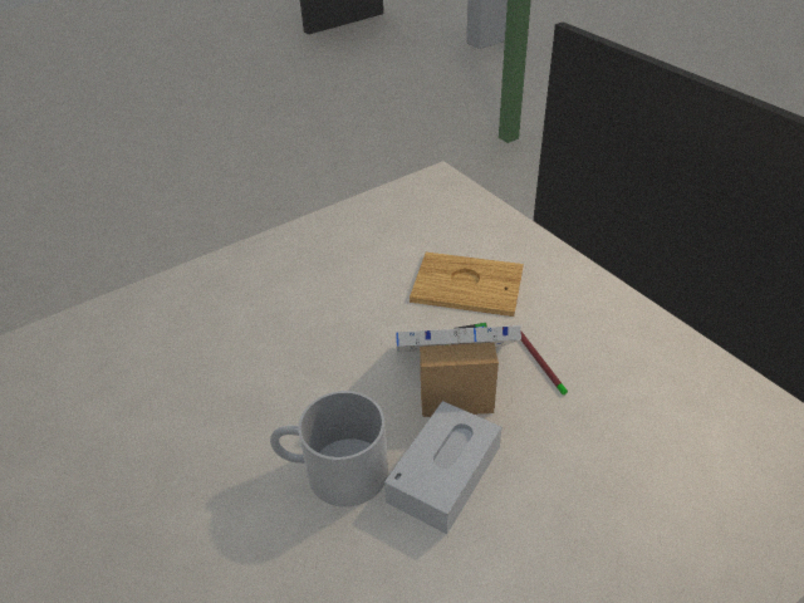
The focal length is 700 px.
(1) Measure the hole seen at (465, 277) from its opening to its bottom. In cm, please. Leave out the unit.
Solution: 0.8
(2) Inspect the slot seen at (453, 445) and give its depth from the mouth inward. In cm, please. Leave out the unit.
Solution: 0.8
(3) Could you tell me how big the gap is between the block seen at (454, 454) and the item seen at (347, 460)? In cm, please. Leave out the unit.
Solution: 1.3
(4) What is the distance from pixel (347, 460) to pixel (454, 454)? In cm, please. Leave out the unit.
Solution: 13.0
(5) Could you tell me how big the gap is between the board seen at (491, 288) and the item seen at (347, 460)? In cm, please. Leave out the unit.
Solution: 25.0
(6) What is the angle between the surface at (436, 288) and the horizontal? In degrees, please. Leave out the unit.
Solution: 0
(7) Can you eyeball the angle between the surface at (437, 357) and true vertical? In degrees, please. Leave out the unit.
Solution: 90
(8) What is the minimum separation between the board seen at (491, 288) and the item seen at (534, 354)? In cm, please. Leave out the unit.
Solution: 2.5
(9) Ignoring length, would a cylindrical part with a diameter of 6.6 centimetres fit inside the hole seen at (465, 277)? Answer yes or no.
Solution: No
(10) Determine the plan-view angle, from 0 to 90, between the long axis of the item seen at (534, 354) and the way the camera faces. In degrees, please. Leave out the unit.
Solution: 20
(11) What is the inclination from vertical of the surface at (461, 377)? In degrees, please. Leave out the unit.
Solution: 0
